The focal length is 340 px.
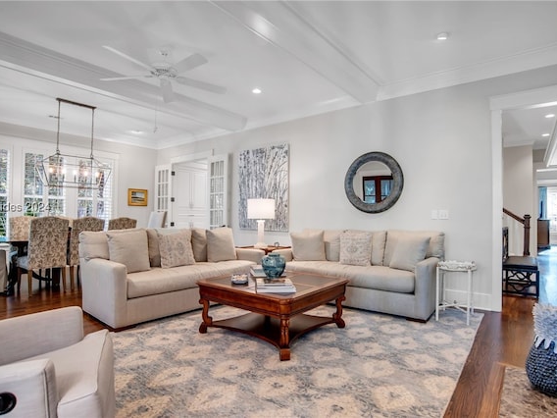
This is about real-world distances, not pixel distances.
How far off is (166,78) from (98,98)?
1.97m

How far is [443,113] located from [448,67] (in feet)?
1.70

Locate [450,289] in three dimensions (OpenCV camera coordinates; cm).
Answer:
(207, 97, 401)

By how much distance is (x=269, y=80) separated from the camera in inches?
173

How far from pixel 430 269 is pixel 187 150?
5.58 meters

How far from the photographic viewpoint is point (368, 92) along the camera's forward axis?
4.40 meters

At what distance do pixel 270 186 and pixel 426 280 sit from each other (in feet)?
10.2

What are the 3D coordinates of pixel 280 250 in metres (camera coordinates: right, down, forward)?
(0.04, 0.57, 4.69)

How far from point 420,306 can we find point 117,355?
8.89 ft

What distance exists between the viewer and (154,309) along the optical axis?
337 cm

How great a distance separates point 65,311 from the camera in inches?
67.6

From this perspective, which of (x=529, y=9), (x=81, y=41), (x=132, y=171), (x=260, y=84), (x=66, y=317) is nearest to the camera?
(x=66, y=317)

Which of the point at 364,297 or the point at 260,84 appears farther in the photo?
the point at 260,84

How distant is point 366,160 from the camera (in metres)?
4.66

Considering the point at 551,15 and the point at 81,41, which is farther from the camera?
the point at 81,41

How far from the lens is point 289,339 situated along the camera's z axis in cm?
265

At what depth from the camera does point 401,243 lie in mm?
3848

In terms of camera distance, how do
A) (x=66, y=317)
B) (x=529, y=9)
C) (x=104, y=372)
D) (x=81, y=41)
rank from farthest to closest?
(x=81, y=41) → (x=529, y=9) → (x=66, y=317) → (x=104, y=372)

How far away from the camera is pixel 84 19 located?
10.2 ft

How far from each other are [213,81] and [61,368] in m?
3.83

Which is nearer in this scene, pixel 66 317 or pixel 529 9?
pixel 66 317

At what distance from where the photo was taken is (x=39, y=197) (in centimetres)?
641

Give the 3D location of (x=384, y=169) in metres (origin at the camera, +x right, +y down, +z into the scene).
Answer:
(1.43, -0.53, 4.52)
